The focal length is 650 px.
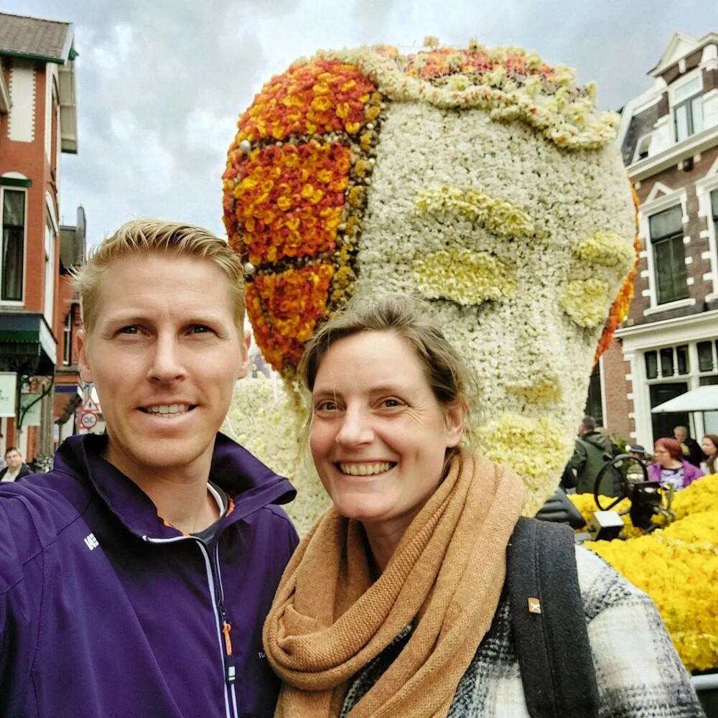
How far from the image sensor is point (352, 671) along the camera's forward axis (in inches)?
46.7

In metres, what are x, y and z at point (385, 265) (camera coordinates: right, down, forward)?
(0.10, -0.35, 2.41)

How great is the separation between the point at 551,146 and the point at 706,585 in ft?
5.29

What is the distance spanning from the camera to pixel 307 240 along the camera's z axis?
242 cm

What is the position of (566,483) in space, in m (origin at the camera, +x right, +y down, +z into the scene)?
(1.84, 1.10, 5.76)

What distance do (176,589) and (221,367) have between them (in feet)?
1.43

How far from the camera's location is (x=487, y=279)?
2.38 meters

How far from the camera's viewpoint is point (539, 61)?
8.00 feet

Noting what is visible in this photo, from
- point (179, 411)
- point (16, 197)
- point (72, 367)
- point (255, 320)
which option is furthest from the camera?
point (72, 367)

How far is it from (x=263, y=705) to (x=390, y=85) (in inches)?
79.8

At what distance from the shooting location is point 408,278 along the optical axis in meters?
2.40

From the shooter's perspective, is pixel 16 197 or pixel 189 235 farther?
pixel 16 197

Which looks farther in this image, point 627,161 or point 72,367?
point 72,367

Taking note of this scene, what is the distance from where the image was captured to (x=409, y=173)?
2350 mm

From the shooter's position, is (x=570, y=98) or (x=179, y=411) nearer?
(x=179, y=411)

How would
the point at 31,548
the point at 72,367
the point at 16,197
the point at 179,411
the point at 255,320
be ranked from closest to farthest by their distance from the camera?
the point at 31,548, the point at 179,411, the point at 255,320, the point at 16,197, the point at 72,367

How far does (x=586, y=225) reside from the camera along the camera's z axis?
2.45m

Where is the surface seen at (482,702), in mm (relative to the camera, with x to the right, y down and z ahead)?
(214, 595, 1125)

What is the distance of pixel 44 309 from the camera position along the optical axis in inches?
515

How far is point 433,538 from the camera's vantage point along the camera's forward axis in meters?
1.26

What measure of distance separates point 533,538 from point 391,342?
1.62 feet

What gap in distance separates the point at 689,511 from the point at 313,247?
224 centimetres

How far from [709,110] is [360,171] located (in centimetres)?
1295
